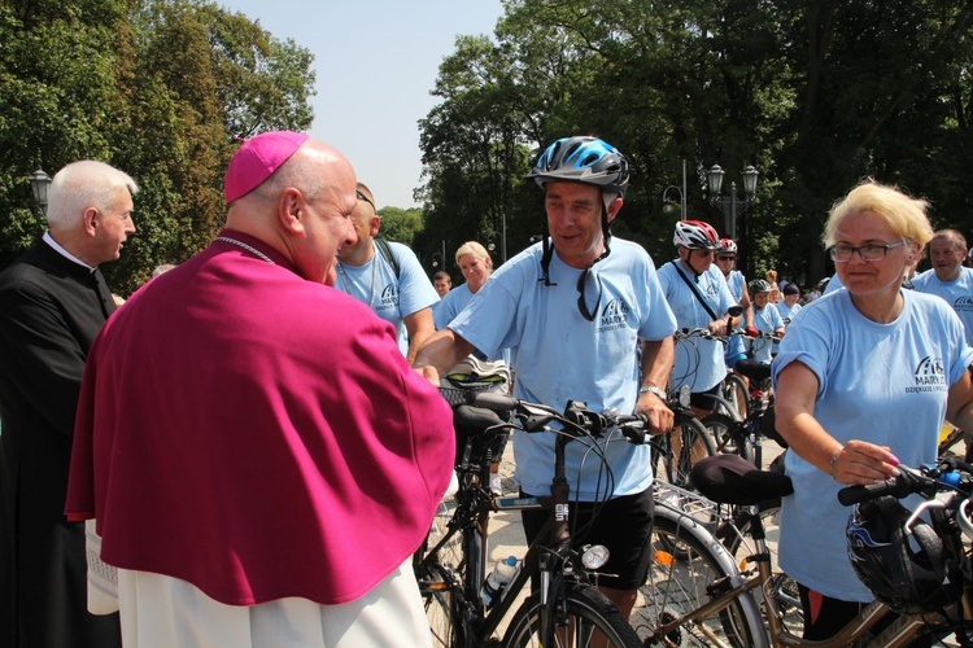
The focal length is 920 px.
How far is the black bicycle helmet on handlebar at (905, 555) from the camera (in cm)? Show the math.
Edges: (857, 506), (953, 604)
Physical size ≈ 34.3 cm
Apparent size = sqrt((953 - 857)^2 + (604 - 506)^2) = 137 px
Distance = focal length * physical size / apparent size = 920 * 34.3 / 137 = 230.3 cm
